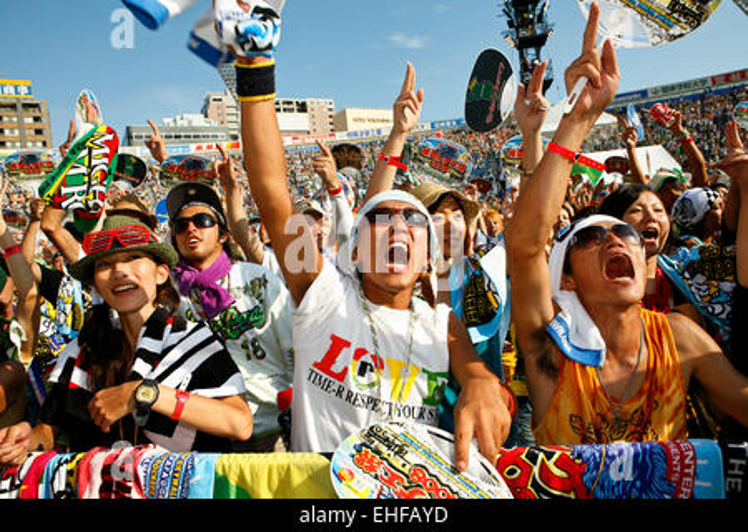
Query: What distance separates the green hat located at (x=117, y=246) from the camera? Roughly is fine. Don't use digits.
Result: one hundred twenty-six centimetres
Query: Tell me how far into the scene the white t-shirt located at (x=354, y=361) sits, measured from the camera. Roughly is fine. Don't use digits.
Result: one hundred fourteen centimetres
Query: How far apart are the green hat located at (x=117, y=246) and the wristwatch located at (x=145, y=401) in real space, point to point? Roughly is fine. Don't use digits.
Result: forty-one centimetres
Query: Camera distance of the sunglasses located at (x=602, y=233)? Roughly is fine. Don't use digits.
Result: one hundred twenty-two centimetres
Query: Give me the depth of the white towel located at (x=570, y=308). Roughly is fine. Don't use digits.
Result: one hundred twenty centimetres
Query: So how far is the white t-shirt located at (x=354, y=361) from the white towel located at (x=570, y=308)? Roughly is fine. Don't use digits.
Result: fifty centimetres
